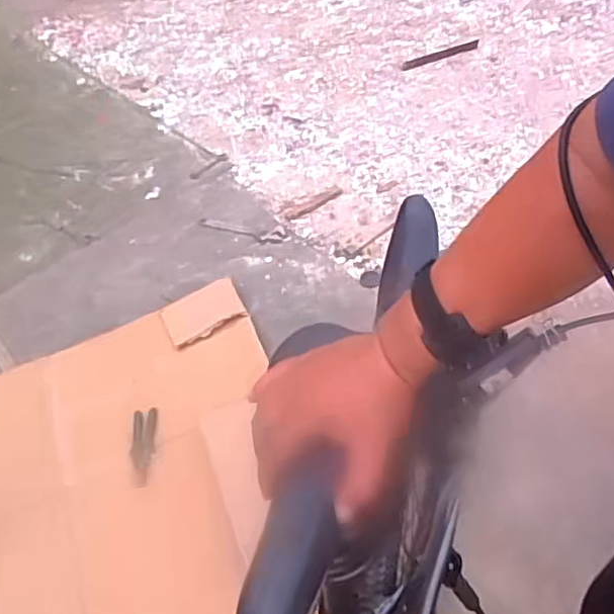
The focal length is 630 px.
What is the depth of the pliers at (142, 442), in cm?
139.8
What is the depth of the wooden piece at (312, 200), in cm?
197.8
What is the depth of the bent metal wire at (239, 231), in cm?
189.3
